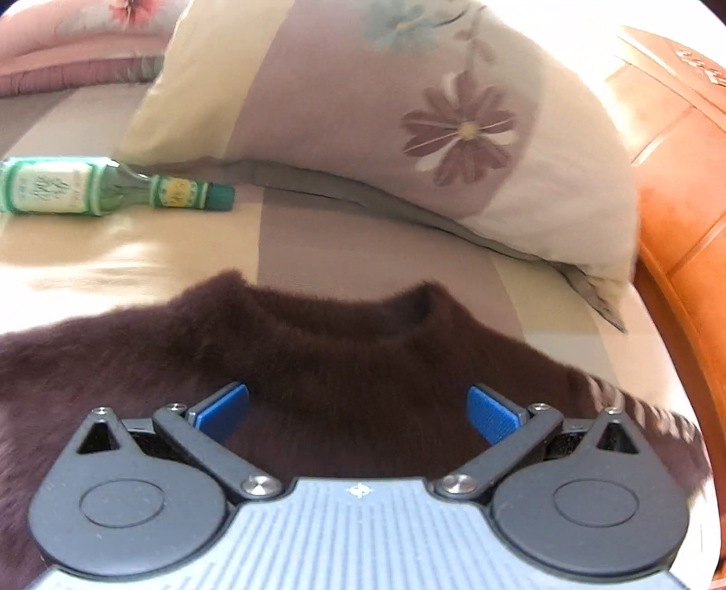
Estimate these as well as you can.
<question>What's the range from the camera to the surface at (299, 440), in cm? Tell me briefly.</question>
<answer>Around 15.7 centimeters.</answer>
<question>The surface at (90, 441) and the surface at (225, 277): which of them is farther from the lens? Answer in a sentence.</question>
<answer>The surface at (225, 277) is deeper.</answer>
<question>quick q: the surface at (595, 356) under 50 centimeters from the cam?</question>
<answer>yes</answer>
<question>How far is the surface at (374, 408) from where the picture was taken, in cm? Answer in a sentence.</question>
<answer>It's roughly 18.0 centimeters from the lens.</answer>
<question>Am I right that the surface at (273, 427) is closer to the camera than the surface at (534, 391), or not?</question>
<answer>yes</answer>
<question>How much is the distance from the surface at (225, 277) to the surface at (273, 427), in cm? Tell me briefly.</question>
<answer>8.9 centimeters</answer>
